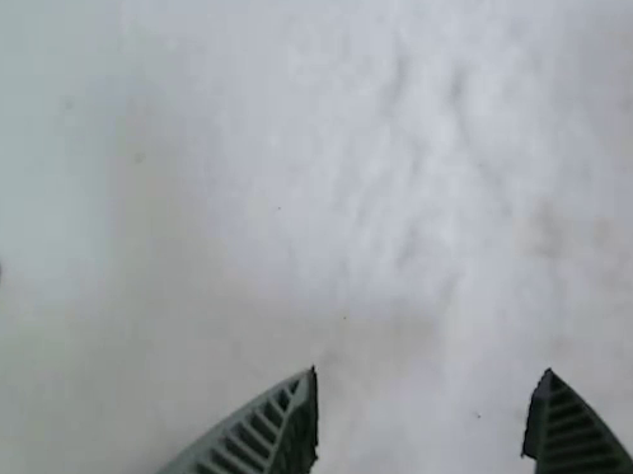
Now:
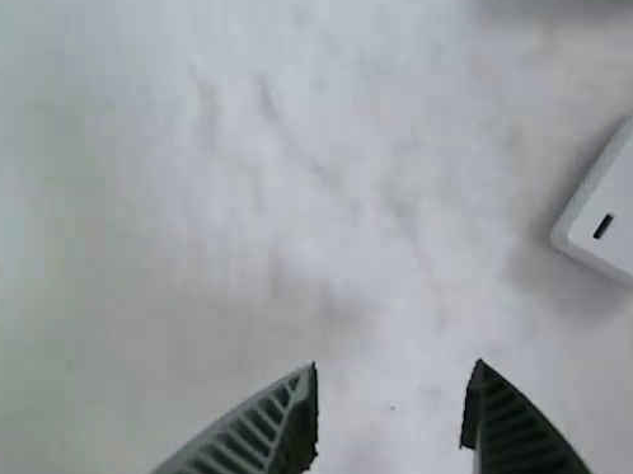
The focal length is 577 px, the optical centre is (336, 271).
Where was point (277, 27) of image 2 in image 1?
[493, 33]
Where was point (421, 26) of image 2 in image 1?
[627, 77]
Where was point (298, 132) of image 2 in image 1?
[477, 128]
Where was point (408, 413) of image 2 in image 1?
[492, 430]
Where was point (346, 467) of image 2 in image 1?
[407, 463]
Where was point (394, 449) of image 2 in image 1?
[464, 462]
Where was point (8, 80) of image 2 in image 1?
out of view
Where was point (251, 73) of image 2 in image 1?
[453, 62]
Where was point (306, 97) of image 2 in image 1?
[498, 100]
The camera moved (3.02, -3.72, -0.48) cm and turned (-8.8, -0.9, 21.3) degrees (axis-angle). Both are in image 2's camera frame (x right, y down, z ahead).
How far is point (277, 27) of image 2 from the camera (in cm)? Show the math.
Same point in image 1: (493, 33)
Lens distortion: small
With the camera's turn undone = (493, 33) rotated by (8.8, 0.9, -21.3) degrees = (393, -126)
Shift in y = -126 - 27 = -153 px
Pixels from centre = -126 - 271 = -397 px
Depth = (focal length · move down - pixels from centre · move ahead) / shift = (577 · (-3.72) - (-397) · (-0.48)) / (-153) = (-2146.44 - 190.56) / (-153) = -2337 / (-153) = 15.3 cm
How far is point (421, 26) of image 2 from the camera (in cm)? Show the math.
Same point in image 1: (627, 77)
Lens distortion: small
With the camera's turn undone = (627, 77) rotated by (8.8, 0.9, -21.3) degrees = (547, -134)
Shift in y = -134 - 26 = -160 px
Pixels from centre = -134 - 271 = -405 px
Depth = (focal length · move down - pixels from centre · move ahead) / shift = (577 · (-3.72) - (-405) · (-0.48)) / (-160) = (-2146.44 - 194.4) / (-160) = -2340.84 / (-160) = 14.6 cm
